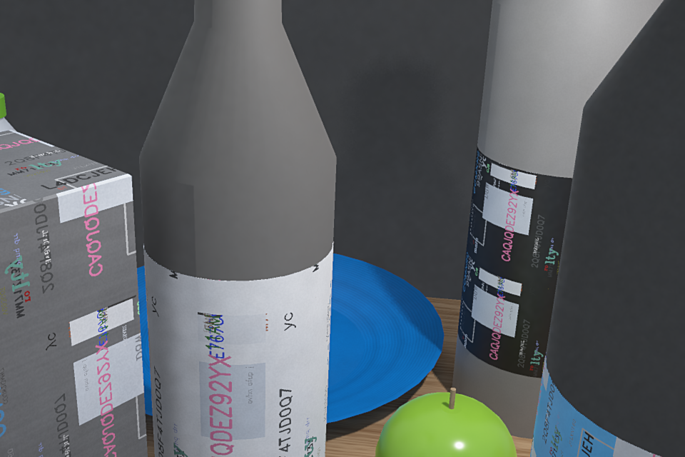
- the point at (72, 352) distance from the point at (207, 315) (centimeters): 5.3
- the point at (207, 315) camera depth (centimeters): 31.9
- true distance the point at (45, 426) to the point at (322, 388) (centimeters): 11.8
- estimated 3D distance, the point at (253, 164) to the point at (443, 116) (centimeters): 64.3
- farther object (the point at (322, 388) | the point at (230, 221)): point at (322, 388)
